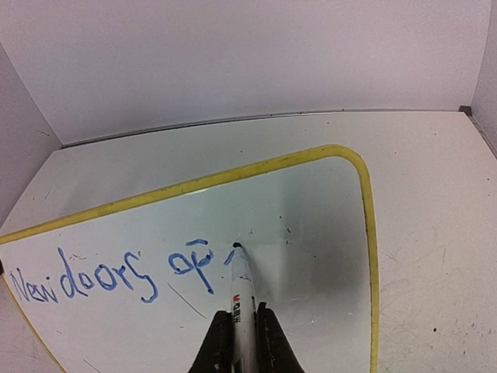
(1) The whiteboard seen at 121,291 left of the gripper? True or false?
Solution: True.
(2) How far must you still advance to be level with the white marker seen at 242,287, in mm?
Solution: 16 mm.
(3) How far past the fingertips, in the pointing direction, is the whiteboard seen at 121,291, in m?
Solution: 0.049 m.
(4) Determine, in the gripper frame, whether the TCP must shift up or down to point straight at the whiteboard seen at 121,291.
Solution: Down.
